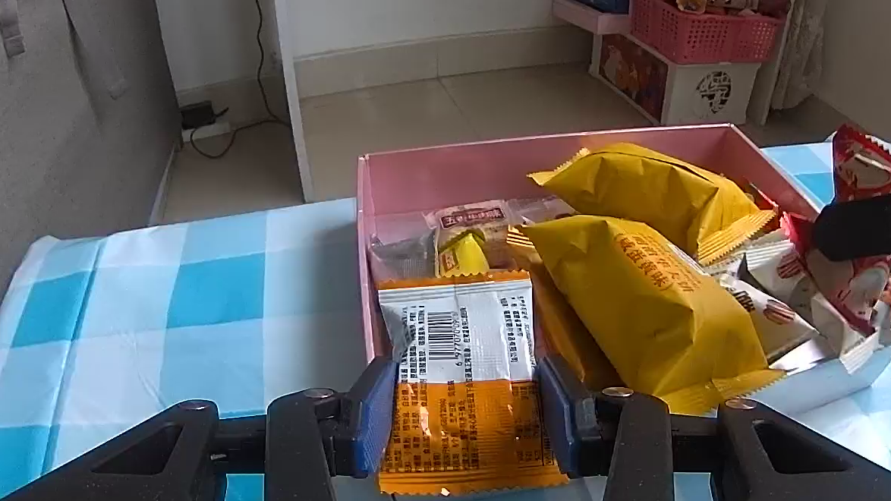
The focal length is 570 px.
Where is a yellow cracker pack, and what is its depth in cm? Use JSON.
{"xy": [667, 325], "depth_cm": 19.2}
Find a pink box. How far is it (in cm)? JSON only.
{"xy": [401, 184], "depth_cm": 33.8}
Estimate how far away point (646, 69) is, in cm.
110.5
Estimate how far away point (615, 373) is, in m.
0.21
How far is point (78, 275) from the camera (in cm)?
29.2
